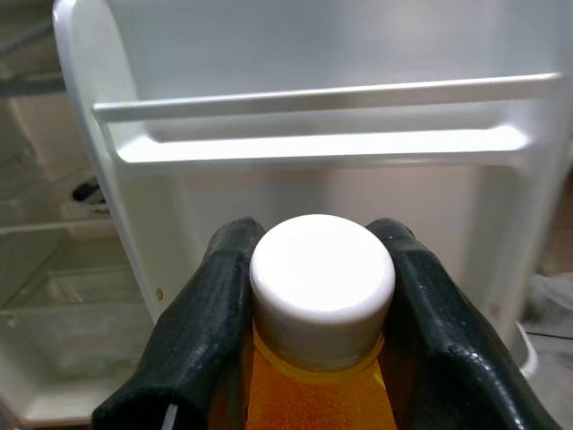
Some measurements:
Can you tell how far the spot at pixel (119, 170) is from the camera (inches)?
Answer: 12.3 in
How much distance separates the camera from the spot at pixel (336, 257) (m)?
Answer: 0.071 m
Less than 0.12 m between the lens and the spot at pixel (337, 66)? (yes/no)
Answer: no
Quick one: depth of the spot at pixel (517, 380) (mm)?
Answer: 56 mm
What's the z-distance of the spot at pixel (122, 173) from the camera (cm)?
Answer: 31.5 cm
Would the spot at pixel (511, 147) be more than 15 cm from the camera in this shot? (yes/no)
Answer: yes
